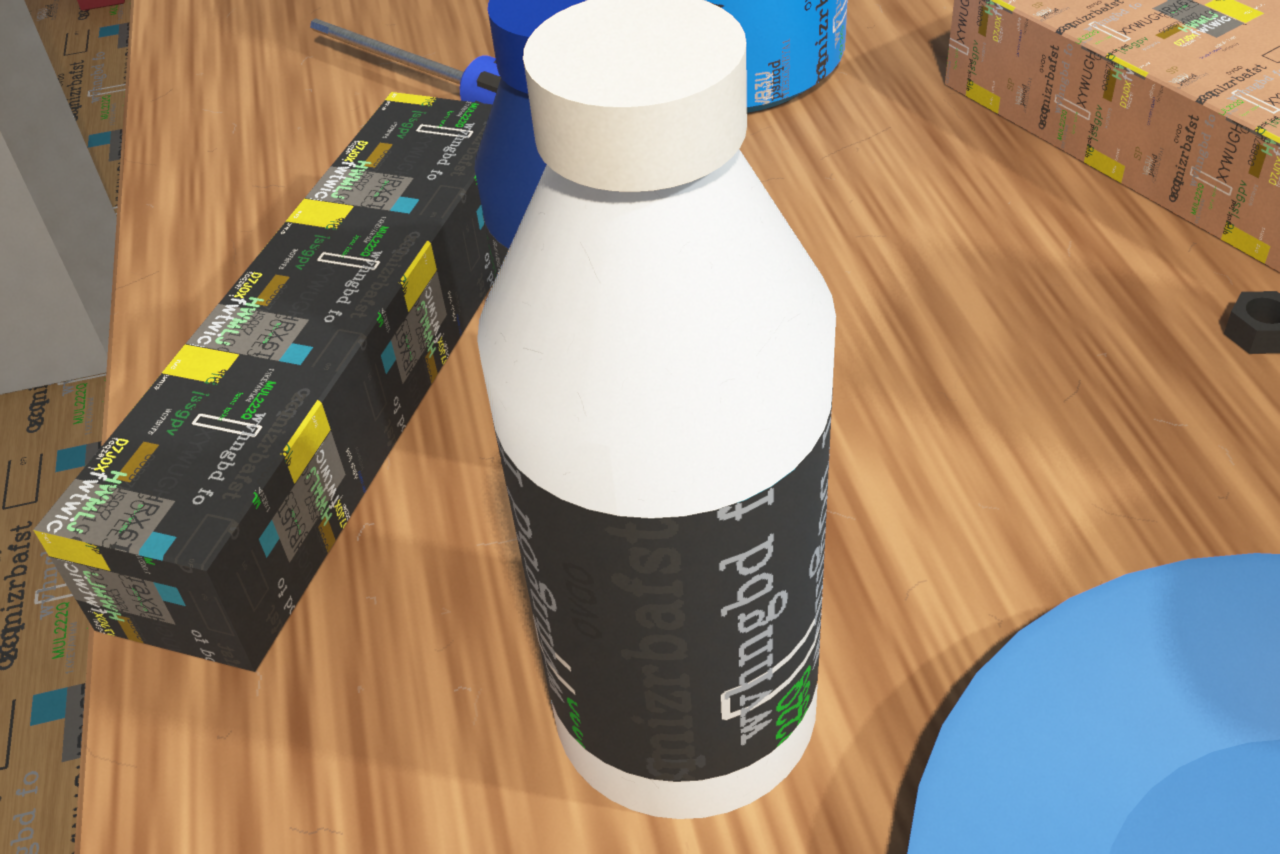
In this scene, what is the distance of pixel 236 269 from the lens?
411mm

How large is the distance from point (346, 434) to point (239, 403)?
0.089ft

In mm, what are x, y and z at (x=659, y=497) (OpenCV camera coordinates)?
(3, 11, 201)

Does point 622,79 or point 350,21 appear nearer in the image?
point 622,79

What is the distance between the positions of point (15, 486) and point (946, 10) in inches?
57.19

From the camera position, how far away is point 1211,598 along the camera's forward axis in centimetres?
28.1

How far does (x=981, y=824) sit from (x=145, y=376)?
0.847 ft

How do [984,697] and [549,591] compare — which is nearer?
[549,591]

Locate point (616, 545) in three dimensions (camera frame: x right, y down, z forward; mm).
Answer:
(-4, 19, 211)

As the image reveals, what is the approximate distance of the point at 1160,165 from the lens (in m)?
0.394

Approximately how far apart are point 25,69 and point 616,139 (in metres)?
1.714

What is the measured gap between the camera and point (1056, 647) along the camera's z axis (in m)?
0.274

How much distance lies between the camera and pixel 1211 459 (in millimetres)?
330

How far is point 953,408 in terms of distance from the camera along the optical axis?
34.8 centimetres

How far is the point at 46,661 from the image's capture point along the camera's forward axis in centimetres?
143.7

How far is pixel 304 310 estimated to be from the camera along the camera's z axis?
13.13 inches

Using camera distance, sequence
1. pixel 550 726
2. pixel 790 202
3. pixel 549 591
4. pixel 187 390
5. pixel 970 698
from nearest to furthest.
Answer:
1. pixel 549 591
2. pixel 970 698
3. pixel 550 726
4. pixel 187 390
5. pixel 790 202
